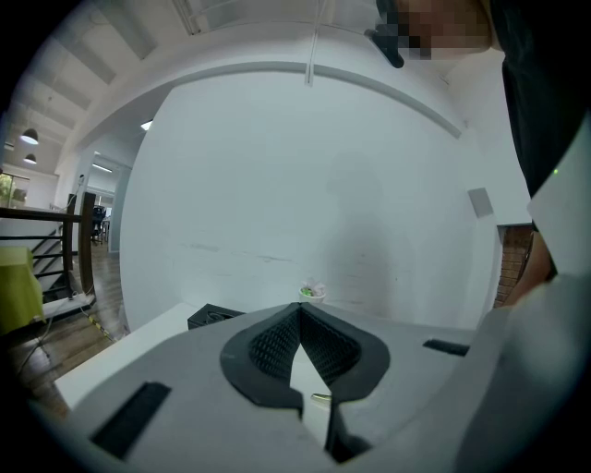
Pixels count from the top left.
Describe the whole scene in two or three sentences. A fisheye view looks past a grey gripper with dark, textured fingers toward a white table and a large, plain white wall. A person in dark clothing is at the right, with the face blurred out. On the left, a dark railing, something yellow-green and a wooden floor lead toward another room with hanging lamps.
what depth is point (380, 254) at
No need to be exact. 22 inches
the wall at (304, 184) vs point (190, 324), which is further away The wall at (304, 184)
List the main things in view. Gripper, white table, small white container, dark tray-like object, white wall, person, railing, yellow-green covering, hanging lamps, wooden floor
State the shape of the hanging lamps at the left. Dome-like
